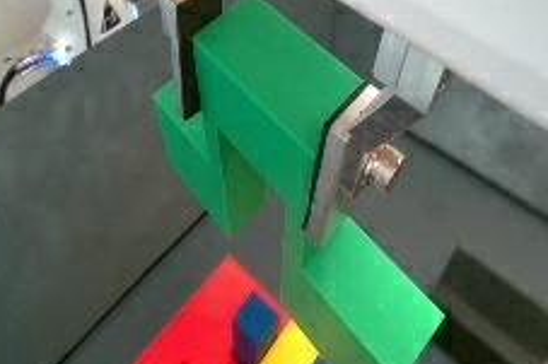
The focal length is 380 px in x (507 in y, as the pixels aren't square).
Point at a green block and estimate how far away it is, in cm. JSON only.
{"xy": [269, 90], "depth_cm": 13.6}
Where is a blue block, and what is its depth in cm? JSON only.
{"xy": [254, 324], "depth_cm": 32.2}
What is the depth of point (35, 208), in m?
0.407
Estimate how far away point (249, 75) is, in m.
0.140
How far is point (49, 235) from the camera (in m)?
0.415
